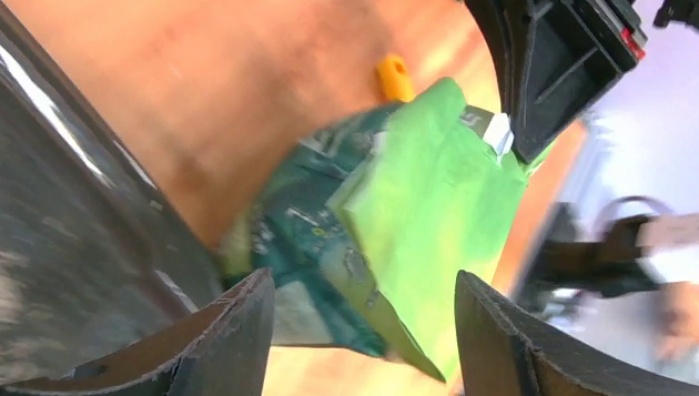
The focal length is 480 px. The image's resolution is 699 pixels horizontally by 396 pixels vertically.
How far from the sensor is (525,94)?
0.273m

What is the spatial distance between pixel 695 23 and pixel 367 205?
0.284m

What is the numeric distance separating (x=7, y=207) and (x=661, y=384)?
1.057ft

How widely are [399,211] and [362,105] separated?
1.022 ft

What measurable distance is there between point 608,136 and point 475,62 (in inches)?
15.06

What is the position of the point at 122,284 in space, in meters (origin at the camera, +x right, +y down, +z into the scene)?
(-0.125, 0.048, 0.266)

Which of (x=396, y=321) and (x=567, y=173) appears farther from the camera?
(x=567, y=173)

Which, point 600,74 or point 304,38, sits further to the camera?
point 304,38

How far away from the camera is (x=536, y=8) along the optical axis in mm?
274

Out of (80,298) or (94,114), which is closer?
(94,114)

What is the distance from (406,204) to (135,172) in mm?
156

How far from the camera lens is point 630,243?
0.530 meters

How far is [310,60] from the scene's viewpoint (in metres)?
0.433

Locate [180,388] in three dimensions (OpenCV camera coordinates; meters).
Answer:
(-0.026, 0.029, 0.073)

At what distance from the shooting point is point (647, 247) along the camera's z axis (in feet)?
1.663

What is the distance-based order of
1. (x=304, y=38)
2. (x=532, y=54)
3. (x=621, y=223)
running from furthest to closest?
(x=621, y=223), (x=304, y=38), (x=532, y=54)

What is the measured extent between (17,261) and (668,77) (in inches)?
32.39

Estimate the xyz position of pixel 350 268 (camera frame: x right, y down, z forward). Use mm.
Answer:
(0, 34, 226)

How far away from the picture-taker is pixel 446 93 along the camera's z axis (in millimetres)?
215

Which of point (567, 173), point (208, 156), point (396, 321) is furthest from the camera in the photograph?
point (567, 173)

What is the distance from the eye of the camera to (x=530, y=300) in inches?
24.31

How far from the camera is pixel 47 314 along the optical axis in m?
0.285

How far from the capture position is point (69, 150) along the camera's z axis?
0.767ft
